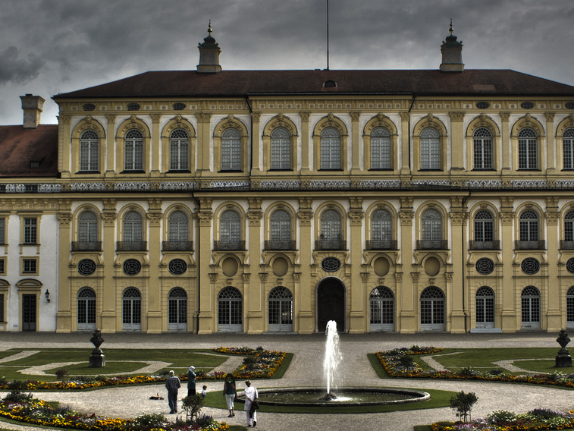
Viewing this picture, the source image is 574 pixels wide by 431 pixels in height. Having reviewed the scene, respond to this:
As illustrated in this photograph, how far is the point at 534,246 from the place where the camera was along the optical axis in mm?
55720

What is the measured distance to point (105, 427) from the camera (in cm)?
1982

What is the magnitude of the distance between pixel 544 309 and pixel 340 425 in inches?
1548

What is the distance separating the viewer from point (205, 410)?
23.1 meters

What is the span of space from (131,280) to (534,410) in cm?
4140

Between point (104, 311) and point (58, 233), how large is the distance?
23.7 ft

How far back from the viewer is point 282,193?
56.3m

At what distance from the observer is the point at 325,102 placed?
5758 cm

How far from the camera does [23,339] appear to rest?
50935mm

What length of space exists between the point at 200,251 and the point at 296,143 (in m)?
11.2

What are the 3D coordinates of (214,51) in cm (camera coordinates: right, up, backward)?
(-623, 1433, -6622)

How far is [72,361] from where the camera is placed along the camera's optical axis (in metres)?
37.0

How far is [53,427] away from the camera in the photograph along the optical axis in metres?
20.4

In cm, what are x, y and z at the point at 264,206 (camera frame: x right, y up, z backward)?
(-169, 70, -5690)

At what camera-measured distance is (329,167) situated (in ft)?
190

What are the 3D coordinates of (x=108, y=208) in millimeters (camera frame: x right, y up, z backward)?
(-13766, 512, -58315)

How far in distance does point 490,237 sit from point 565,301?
738cm

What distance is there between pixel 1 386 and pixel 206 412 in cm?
932
